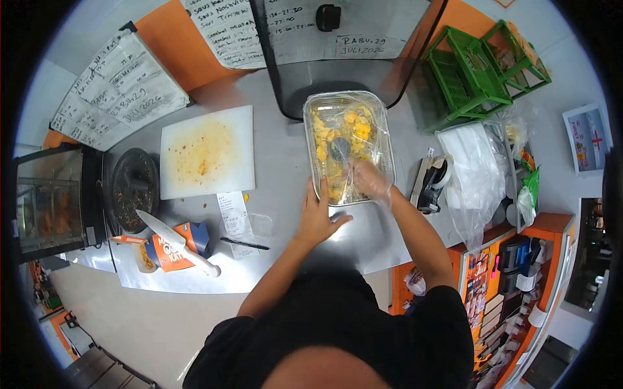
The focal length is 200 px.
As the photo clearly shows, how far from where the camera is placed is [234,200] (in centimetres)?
52.8

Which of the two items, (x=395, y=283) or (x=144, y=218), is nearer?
(x=144, y=218)

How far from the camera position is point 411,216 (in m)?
0.384

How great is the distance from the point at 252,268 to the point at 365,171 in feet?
1.340

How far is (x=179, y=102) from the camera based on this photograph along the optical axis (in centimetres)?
47.8

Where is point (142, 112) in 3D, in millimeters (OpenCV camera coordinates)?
(-589, -288, 436)

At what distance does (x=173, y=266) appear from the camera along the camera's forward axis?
1.506 feet

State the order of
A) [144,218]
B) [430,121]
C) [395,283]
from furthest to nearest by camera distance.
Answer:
1. [395,283]
2. [430,121]
3. [144,218]

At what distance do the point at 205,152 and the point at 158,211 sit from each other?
10.73 inches

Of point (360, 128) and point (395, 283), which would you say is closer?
point (360, 128)

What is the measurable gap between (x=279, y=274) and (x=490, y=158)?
2.534 ft

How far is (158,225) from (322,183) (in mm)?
494

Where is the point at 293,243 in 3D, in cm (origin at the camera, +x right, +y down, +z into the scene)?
(-5.1, 10.8, 44.8)

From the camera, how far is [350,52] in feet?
1.666

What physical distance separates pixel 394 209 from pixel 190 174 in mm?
563

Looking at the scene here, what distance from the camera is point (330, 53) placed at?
0.493 metres

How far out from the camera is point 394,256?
0.557 m

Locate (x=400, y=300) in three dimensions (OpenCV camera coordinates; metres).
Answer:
(0.652, 0.802, 1.281)

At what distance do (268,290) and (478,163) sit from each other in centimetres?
77.5

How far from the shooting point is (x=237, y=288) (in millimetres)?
532

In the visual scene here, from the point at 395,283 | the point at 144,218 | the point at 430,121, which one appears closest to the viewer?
the point at 144,218

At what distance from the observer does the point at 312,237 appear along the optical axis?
0.447 meters
